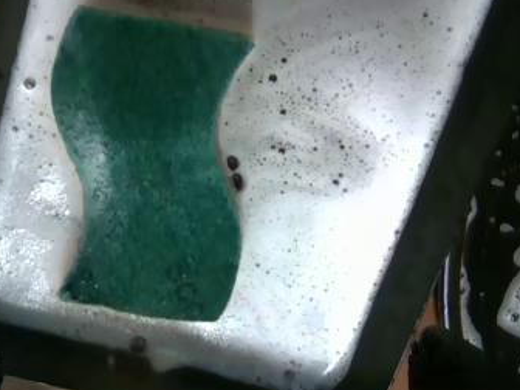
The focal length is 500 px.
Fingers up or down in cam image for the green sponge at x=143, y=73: up
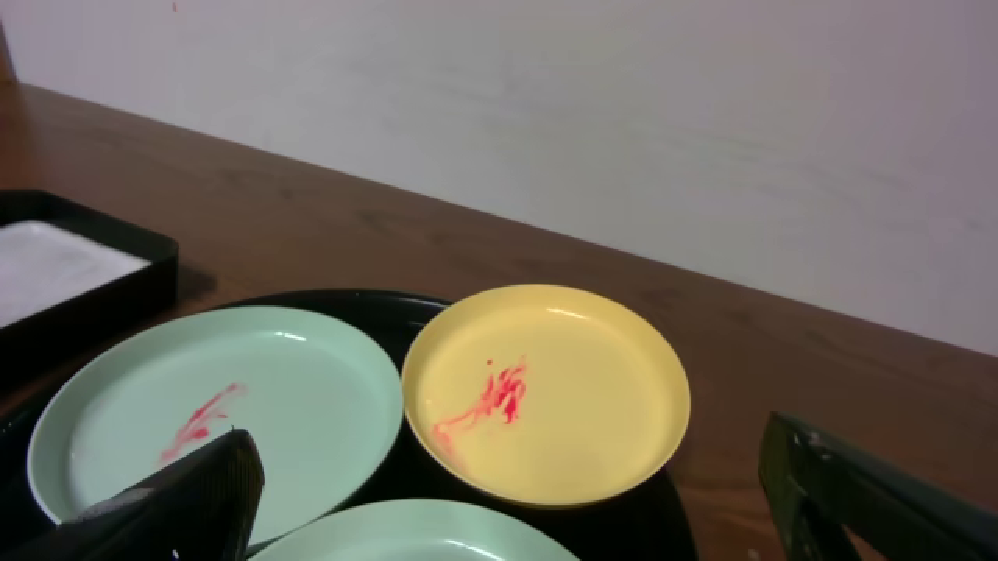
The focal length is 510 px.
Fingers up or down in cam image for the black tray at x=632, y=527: down
